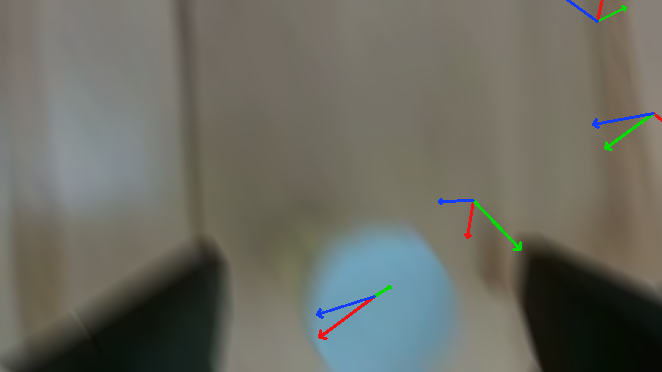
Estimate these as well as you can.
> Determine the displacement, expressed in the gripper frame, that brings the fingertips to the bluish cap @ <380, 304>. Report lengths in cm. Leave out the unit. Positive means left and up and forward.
0.2, -0.1, -0.6
